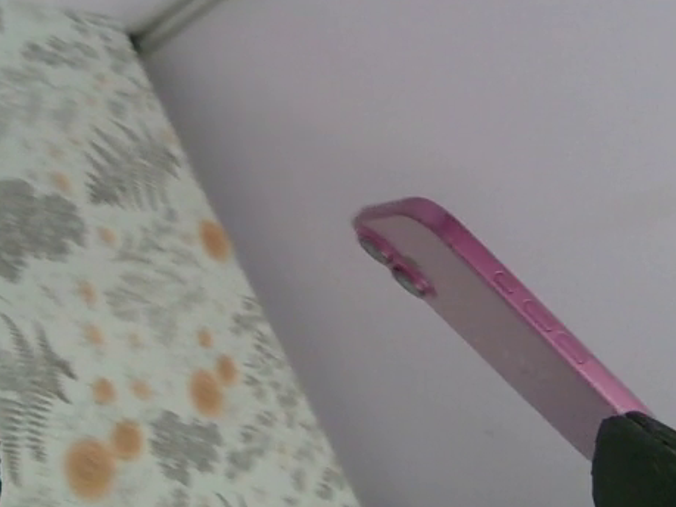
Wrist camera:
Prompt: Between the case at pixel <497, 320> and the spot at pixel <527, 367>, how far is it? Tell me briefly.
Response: Roughly 2.9 cm.

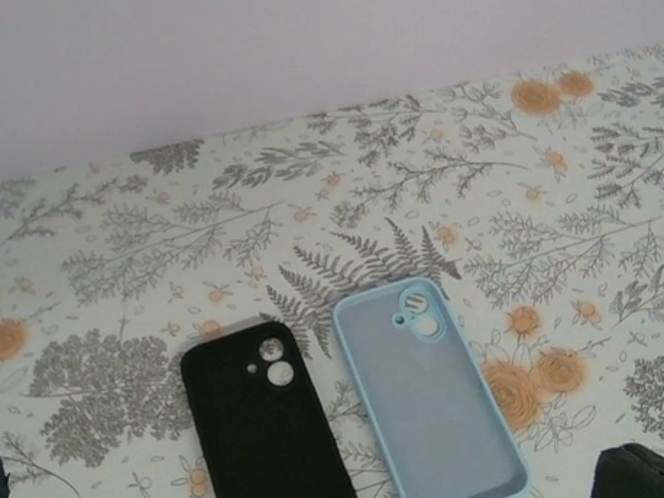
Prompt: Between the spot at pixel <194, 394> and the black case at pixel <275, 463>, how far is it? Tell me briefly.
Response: Roughly 6.7 cm.

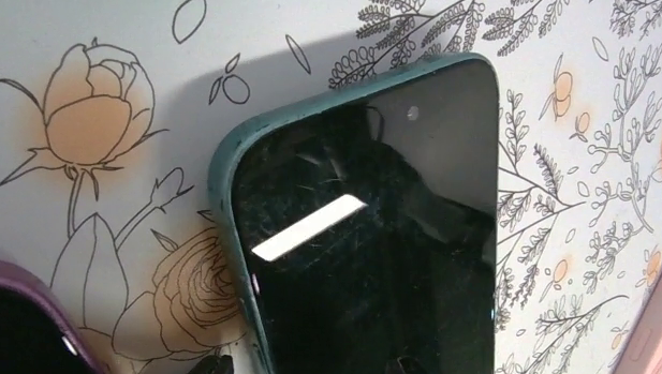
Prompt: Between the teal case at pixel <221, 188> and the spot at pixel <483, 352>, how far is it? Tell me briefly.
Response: Roughly 10.1 cm.

